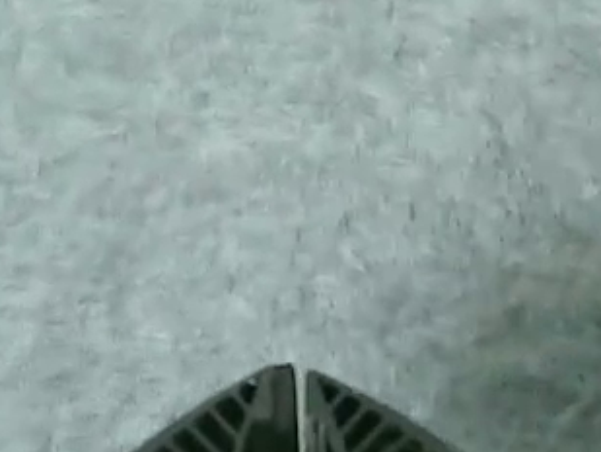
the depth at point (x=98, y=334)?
approximately 28 cm
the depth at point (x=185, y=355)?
approximately 27 cm
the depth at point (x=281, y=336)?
approximately 27 cm
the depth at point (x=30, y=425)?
approximately 27 cm
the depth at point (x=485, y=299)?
approximately 27 cm
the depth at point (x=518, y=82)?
approximately 30 cm
